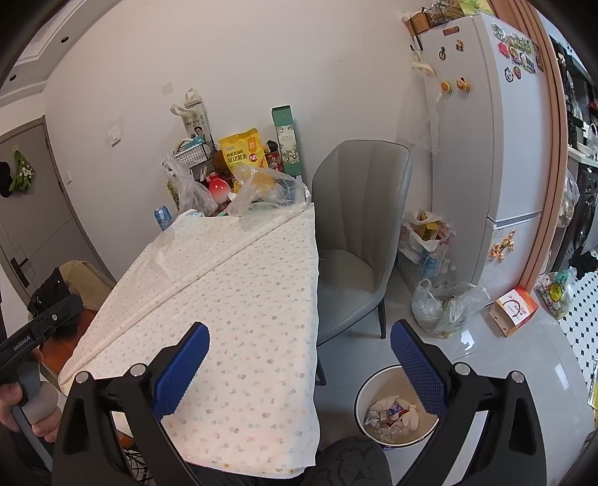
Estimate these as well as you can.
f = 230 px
What's farther from the viewpoint: the point at (310, 439) or the point at (141, 394)?
The point at (310, 439).
What's farther from the viewpoint: the point at (217, 235) or the point at (431, 301)?
The point at (431, 301).
What's farther from the viewpoint: the point at (447, 186) or the point at (488, 207)?
The point at (447, 186).
